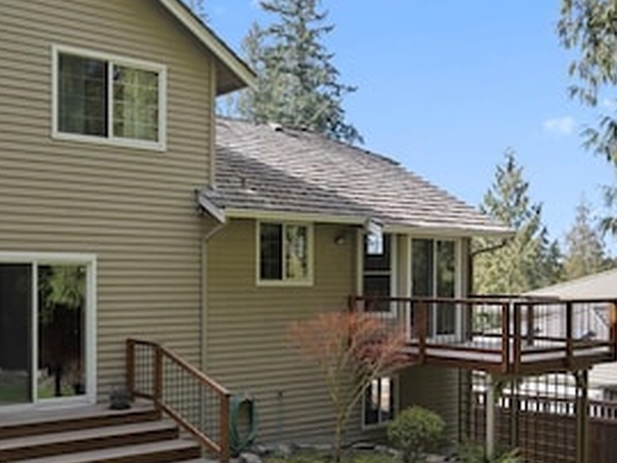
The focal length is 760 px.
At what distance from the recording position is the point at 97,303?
990cm

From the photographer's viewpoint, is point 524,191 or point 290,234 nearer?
point 290,234

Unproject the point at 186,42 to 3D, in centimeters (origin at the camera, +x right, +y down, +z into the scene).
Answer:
(-183, -280, 1133)

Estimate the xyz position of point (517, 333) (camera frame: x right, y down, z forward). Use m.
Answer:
(2.93, 1.50, 11.60)

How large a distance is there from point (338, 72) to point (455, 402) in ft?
98.2

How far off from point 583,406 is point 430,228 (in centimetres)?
385

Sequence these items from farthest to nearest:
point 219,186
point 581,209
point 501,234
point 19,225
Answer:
point 581,209 > point 501,234 > point 219,186 > point 19,225

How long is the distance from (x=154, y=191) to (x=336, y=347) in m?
3.57

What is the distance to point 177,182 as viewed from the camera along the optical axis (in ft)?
36.4

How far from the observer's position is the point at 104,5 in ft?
34.1

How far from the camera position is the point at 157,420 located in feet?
31.6

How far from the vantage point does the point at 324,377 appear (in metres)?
13.0

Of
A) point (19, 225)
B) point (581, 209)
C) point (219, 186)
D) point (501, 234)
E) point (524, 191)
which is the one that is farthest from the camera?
point (581, 209)

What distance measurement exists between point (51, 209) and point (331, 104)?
33.6 m

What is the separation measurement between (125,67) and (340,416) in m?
5.94

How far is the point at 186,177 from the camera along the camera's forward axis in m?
11.2

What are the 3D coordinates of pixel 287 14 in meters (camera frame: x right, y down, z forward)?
(-1.32, -11.62, 42.27)

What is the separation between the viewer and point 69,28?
9.98m

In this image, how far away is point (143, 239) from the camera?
418 inches

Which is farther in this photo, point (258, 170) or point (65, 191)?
point (258, 170)

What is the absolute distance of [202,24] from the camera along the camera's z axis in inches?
439

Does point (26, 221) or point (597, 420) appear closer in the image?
point (26, 221)

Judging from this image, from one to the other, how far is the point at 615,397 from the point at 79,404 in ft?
48.0
